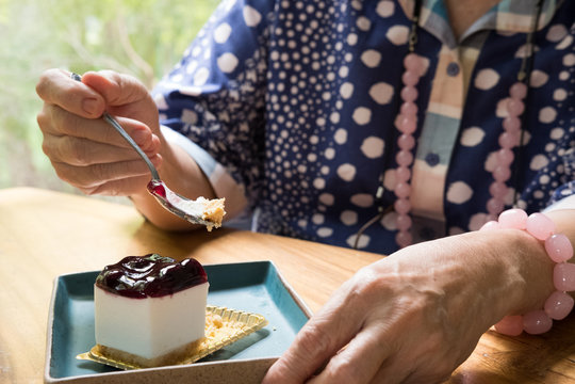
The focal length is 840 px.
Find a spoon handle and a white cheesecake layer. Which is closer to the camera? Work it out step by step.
Spoon handle: pixel (126, 137), depth: about 54.3 cm
White cheesecake layer: pixel (150, 321), depth: about 46.1 cm
Compare the depths: 46.1 < 54.3
Closer: white cheesecake layer
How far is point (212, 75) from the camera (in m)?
0.761
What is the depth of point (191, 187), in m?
0.690
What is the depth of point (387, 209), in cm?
74.0
